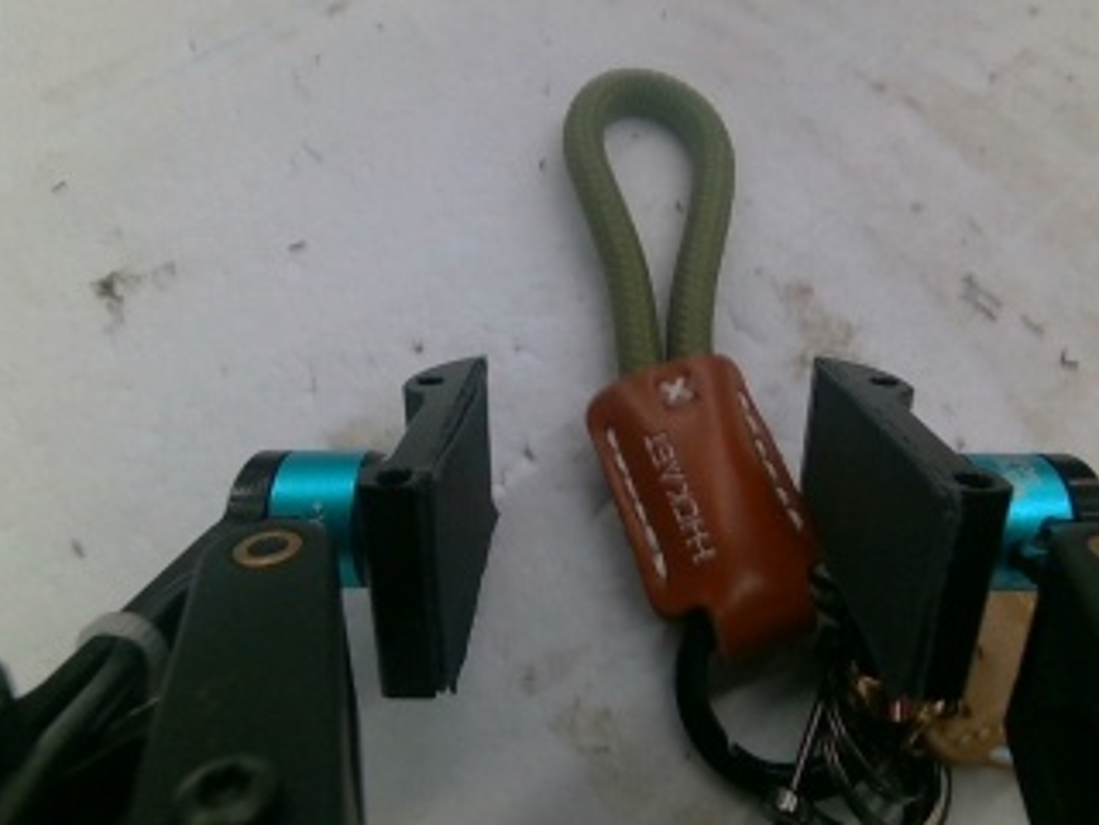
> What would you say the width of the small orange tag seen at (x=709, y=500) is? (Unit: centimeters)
about 2.4 centimeters
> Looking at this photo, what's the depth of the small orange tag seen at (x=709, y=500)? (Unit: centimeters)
about 10.3 centimeters
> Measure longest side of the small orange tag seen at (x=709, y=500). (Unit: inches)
about 1.6 inches
